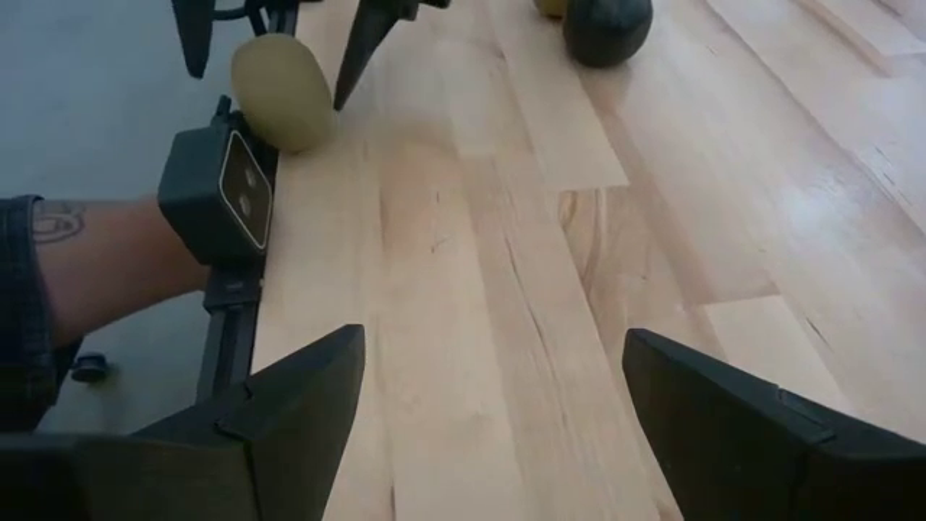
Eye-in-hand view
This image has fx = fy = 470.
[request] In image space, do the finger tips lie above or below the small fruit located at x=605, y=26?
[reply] below
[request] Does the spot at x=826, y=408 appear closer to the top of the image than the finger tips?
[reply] no
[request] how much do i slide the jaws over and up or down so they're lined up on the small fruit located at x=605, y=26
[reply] 8.2 cm right; 9.3 cm up
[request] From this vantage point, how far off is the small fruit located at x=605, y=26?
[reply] approximately 29.9 cm
